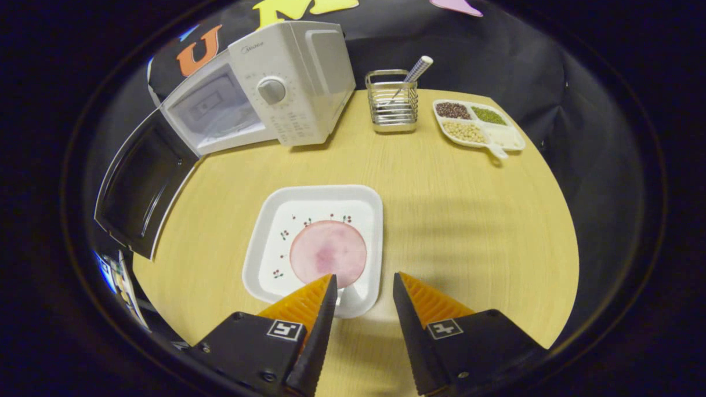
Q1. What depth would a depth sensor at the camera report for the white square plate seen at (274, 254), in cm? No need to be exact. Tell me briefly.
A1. 19 centimeters, roughly.

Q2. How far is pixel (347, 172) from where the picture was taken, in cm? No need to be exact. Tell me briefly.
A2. Maybe 25 centimeters.

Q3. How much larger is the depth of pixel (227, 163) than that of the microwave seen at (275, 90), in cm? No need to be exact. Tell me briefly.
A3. Estimated 16 centimeters.

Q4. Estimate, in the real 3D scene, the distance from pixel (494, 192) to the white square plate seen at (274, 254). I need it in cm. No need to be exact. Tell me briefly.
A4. Straight line: 28 centimeters.

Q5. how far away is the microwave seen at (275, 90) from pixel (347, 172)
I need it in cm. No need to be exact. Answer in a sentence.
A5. It comes to 16 centimeters.

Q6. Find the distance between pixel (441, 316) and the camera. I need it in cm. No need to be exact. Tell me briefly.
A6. Estimated at 7 centimeters.

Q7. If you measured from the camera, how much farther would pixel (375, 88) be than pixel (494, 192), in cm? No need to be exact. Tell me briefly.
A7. 4 centimeters behind.

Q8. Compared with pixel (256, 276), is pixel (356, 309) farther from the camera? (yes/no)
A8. no

